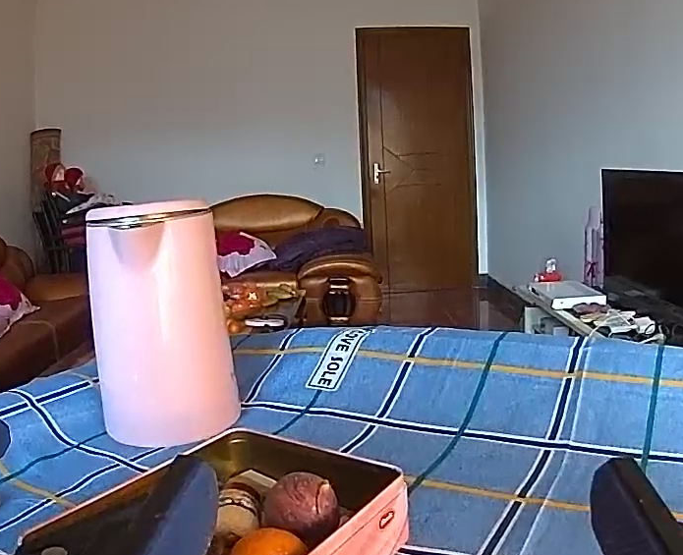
I want to know how far the spot at (x=478, y=195) is from the camera. In meters, please. Answer: 4.67m
From where the camera stands, is the spot at (x=541, y=305) or the spot at (x=129, y=209) closer? Answer: the spot at (x=129, y=209)
Identify the one closer to the camera: the spot at (x=97, y=30) or the spot at (x=646, y=130). Answer: the spot at (x=646, y=130)
Is the spot at (x=98, y=96) less than 6m from the camera? Write 1 for yes and 0 for no. Answer: 1
For the log: distance between the spot at (x=541, y=305) and the spot at (x=70, y=303)? In meters, please. Answer: 2.51m
What's the depth to the spot at (x=70, y=303)? In meters, please. Answer: 3.19m
distance from the spot at (x=646, y=130) to the spot at (x=98, y=96)? In meters, please. Answer: 3.90m
